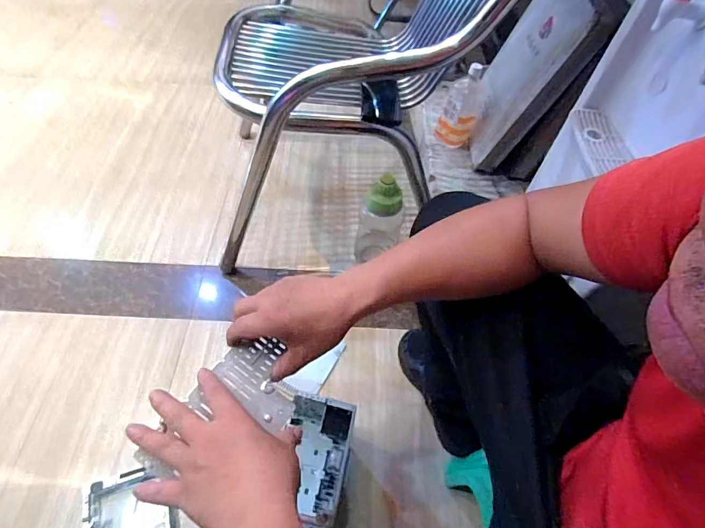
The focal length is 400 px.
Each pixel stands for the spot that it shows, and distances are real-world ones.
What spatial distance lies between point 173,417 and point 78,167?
1.22m

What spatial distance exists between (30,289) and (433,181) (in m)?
1.06

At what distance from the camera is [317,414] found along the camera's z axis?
0.76m

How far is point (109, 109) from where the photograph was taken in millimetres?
1415

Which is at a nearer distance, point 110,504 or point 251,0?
point 110,504

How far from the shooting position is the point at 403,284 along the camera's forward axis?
0.41 metres

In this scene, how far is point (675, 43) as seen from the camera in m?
0.49

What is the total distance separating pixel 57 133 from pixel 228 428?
1.50 meters

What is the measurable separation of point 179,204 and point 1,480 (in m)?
0.71

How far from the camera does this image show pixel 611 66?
0.58 metres

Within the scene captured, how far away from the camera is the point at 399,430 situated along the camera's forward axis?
0.78 metres

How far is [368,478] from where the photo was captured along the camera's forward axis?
0.74 meters

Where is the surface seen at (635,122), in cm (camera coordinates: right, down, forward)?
(38.8, -19.5, 55.7)

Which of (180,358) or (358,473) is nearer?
(358,473)

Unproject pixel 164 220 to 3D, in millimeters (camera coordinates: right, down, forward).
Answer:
(-512, -118, 1071)

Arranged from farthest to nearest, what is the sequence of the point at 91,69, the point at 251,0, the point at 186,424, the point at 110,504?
the point at 251,0, the point at 91,69, the point at 110,504, the point at 186,424

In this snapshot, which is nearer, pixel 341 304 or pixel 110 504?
pixel 341 304

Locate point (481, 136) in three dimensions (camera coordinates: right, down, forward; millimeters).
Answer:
(367, -364, 1145)

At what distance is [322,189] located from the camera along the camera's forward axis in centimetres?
119.0

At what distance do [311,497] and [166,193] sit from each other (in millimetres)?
866

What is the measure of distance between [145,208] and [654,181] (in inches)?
43.57

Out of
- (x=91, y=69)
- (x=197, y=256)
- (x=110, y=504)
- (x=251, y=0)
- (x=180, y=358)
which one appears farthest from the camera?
(x=251, y=0)

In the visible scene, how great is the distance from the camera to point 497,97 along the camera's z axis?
3.681 ft
